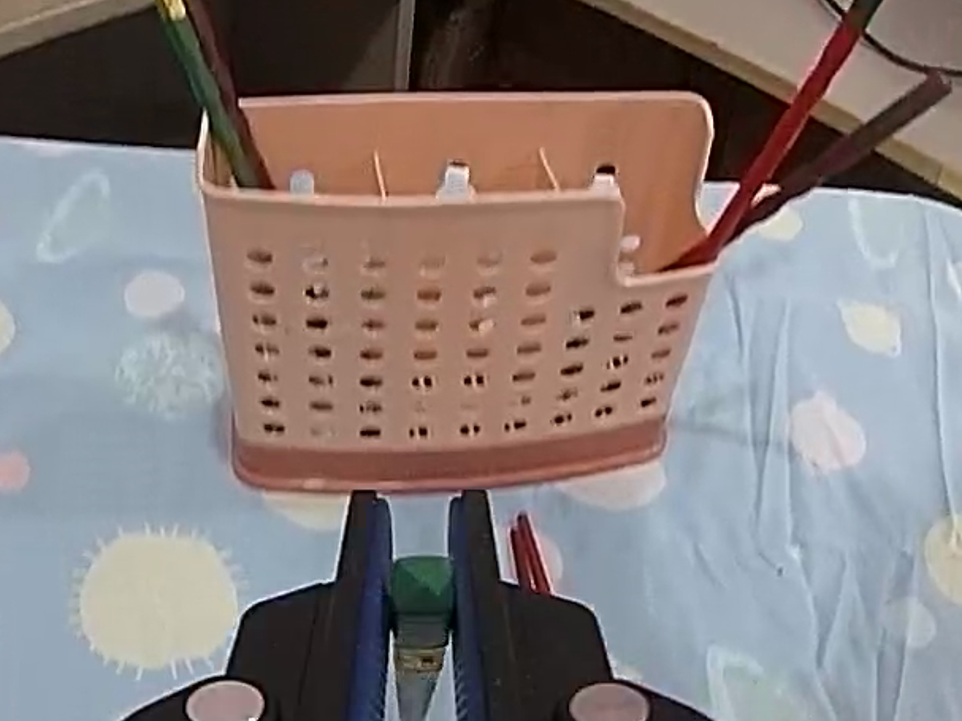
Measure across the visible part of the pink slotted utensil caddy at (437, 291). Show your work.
Actual size ≈ 17.8 cm
Opposite edges: (216, 294), (707, 289)
Size in pixels = √((707 − 216)² + (294 − 289)²) = 491 px
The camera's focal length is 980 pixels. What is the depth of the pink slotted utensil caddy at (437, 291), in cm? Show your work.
Depth = focal length × actual size / size in pixels = 980 × 17.8 / 491 = 35.5 cm
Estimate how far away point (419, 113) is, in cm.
35.7
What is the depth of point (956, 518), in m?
0.379
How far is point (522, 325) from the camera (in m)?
0.342
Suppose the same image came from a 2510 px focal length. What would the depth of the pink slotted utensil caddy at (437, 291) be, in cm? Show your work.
Depth = focal length × actual size / size in pixels = 2510 × 17.8 / 491 = 91.0 cm
